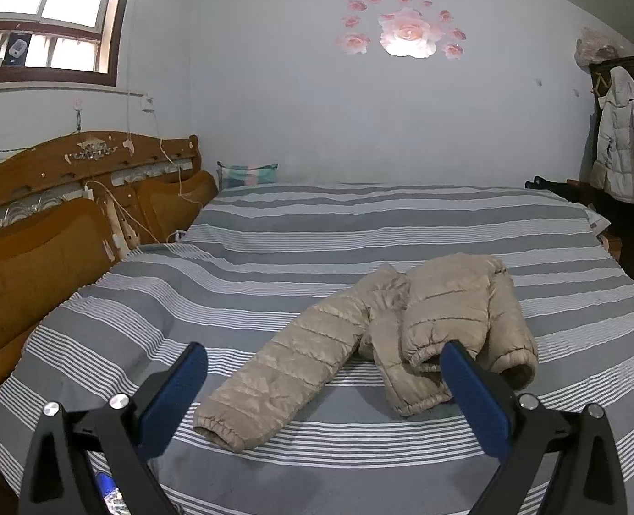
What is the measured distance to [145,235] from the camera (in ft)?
3.706

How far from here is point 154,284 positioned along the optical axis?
0.768 m

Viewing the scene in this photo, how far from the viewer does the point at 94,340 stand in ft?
1.580

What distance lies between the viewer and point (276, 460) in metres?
0.331

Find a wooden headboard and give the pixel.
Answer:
(47, 214)

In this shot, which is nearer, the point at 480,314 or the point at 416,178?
the point at 480,314

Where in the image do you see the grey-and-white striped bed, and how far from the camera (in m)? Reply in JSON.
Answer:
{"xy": [275, 251], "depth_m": 1.176}

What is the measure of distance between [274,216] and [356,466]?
3.578 feet

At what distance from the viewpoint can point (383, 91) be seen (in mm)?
1524

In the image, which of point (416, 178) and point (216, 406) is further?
point (416, 178)

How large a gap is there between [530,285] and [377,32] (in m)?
1.710

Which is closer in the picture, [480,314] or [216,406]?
[480,314]

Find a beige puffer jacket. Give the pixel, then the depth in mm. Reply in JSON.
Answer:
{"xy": [418, 325], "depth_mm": 391}

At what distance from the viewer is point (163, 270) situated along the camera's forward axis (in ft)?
2.791

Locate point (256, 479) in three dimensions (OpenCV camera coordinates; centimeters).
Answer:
(-8.5, 30.9, 29.7)

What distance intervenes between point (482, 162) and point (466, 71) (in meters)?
0.645

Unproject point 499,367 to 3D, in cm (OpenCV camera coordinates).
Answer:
(23.9, 14.4, 29.3)

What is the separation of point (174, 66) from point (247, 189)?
1065mm

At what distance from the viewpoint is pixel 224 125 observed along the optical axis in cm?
172.1

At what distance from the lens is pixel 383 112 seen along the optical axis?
157.1cm
